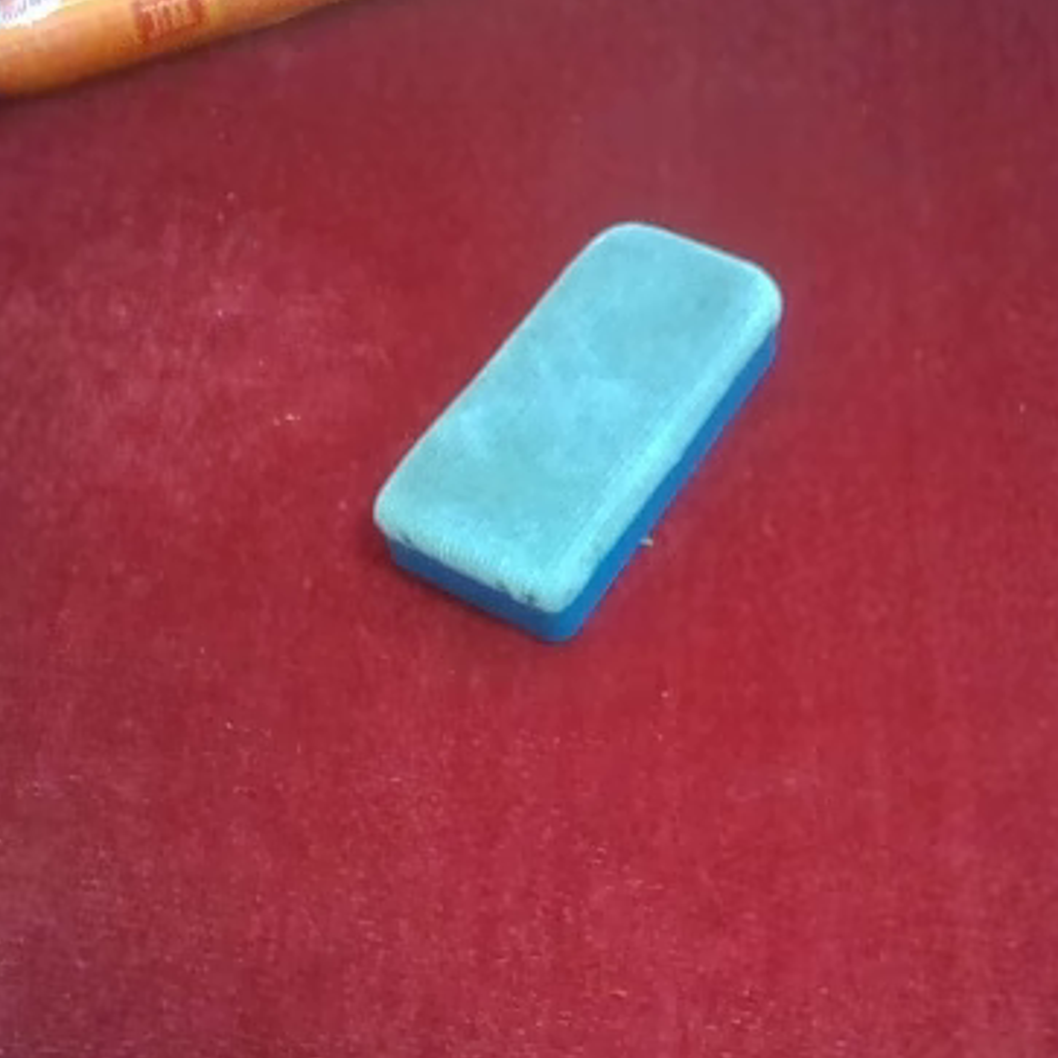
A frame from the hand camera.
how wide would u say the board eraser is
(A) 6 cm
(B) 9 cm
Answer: A
